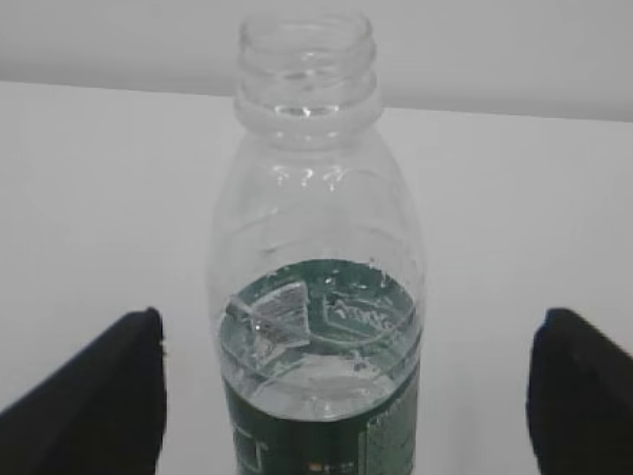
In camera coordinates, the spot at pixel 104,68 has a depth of 0.49 m.
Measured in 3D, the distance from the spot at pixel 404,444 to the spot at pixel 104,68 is 0.37 m.
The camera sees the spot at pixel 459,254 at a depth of 0.35 m.
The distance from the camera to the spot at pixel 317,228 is 0.17 m.
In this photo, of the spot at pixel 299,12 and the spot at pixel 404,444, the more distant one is the spot at pixel 299,12.
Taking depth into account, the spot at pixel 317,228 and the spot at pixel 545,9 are 0.31 m apart.
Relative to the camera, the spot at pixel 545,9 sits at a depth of 0.41 m.
